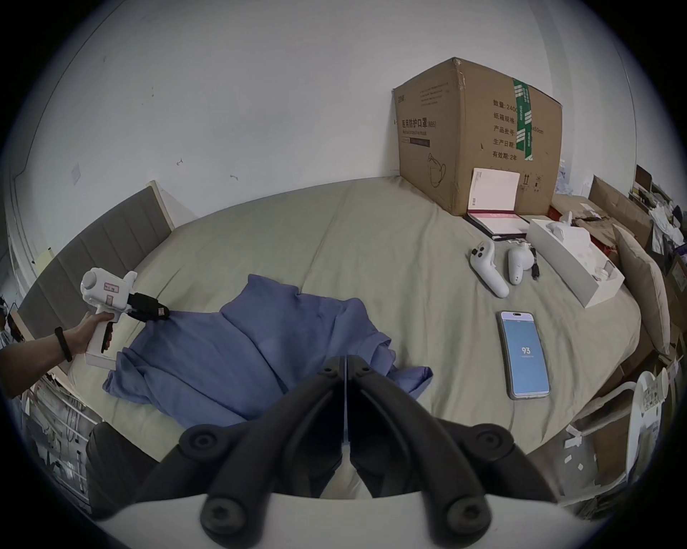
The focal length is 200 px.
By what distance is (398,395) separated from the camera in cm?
7.0

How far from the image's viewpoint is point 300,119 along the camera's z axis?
813mm

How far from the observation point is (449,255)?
0.40 m

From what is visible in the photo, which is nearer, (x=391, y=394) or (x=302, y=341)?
(x=391, y=394)

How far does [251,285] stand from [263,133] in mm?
899

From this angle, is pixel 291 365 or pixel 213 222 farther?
pixel 213 222

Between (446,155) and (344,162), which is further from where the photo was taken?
(344,162)

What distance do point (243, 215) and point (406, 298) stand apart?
815 mm

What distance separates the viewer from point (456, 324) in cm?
27.3

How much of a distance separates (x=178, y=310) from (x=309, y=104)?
1037mm

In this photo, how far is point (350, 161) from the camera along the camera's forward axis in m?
0.98

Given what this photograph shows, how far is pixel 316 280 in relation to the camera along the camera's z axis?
1.293 ft

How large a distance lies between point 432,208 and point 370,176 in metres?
0.56

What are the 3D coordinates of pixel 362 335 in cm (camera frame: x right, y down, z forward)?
(2.6, 8.4, 27.0)

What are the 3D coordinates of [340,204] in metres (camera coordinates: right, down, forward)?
(-0.011, -0.258, 0.715)

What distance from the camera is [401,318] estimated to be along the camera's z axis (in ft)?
0.98

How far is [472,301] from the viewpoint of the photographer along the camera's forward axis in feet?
0.99

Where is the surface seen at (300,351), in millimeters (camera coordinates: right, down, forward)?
(-61, 108, 270)

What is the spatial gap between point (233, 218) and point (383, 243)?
2.382 feet

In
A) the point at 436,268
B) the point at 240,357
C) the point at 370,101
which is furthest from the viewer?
the point at 370,101

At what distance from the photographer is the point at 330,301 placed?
32.9 centimetres

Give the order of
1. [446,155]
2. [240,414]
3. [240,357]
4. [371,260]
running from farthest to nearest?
[446,155]
[371,260]
[240,357]
[240,414]

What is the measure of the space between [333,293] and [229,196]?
105.1 cm
